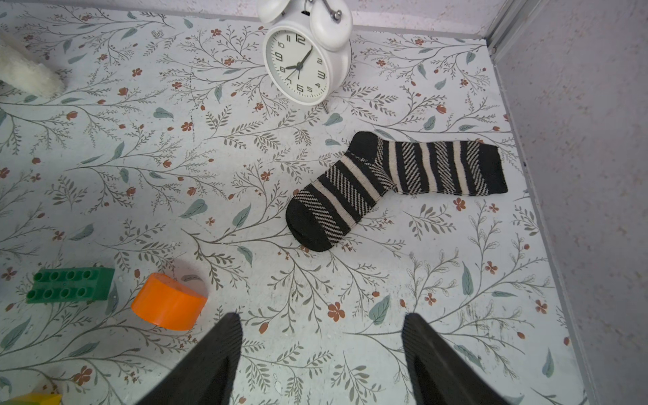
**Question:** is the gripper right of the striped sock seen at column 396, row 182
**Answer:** no

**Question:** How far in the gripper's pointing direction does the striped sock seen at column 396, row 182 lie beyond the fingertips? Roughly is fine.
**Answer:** 22 centimeters

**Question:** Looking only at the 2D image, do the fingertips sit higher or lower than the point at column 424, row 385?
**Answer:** higher

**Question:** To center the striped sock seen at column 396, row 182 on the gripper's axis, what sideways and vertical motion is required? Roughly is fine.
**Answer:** right 10 centimeters / down 3 centimeters

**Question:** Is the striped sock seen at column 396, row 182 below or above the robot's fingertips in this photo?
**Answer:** above

